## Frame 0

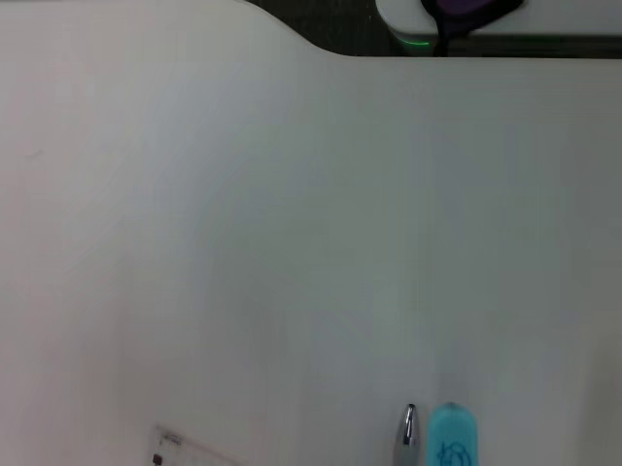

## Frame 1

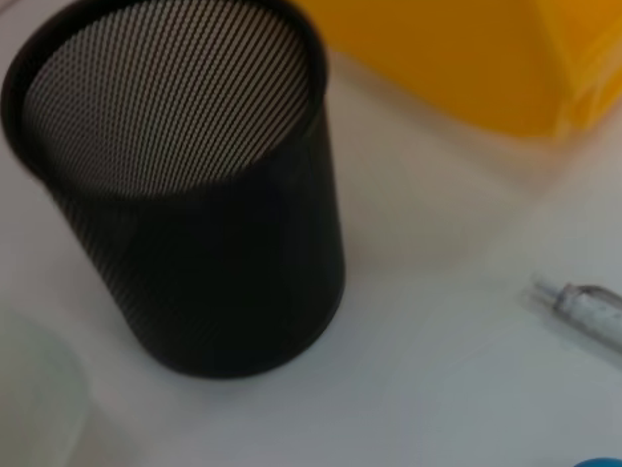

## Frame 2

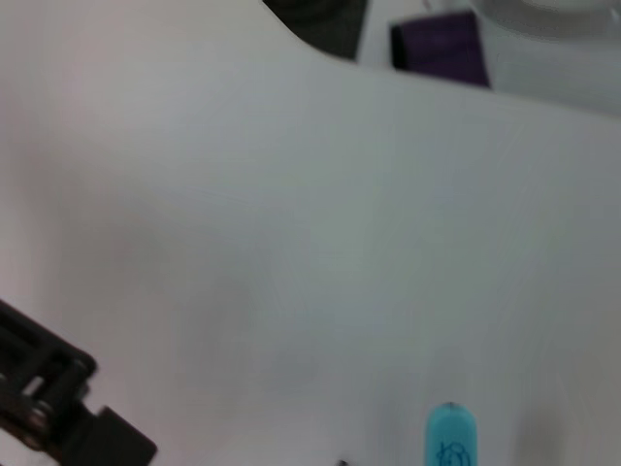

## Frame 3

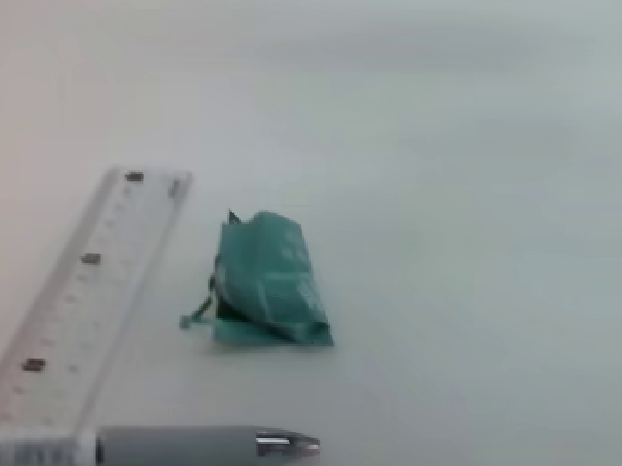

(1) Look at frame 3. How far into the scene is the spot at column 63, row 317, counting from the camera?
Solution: 31.2 cm
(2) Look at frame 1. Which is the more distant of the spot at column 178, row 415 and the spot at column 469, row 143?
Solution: the spot at column 469, row 143
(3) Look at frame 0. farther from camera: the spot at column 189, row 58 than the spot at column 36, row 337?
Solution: no
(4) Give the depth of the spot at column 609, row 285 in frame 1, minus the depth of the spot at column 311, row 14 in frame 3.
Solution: -18.7 cm
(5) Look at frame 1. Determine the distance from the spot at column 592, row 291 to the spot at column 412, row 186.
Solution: 7.8 cm
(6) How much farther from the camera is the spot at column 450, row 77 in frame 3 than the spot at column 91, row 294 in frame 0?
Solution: 11.8 cm
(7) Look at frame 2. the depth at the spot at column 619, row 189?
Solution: 21.0 cm
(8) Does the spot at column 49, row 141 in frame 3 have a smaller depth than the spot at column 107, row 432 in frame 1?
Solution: no
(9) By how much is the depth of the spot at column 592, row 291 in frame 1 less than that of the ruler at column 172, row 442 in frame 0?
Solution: 4.2 cm
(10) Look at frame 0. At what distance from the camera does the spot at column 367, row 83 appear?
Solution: 25.3 cm
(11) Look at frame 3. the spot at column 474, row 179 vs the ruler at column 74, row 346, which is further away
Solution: the spot at column 474, row 179
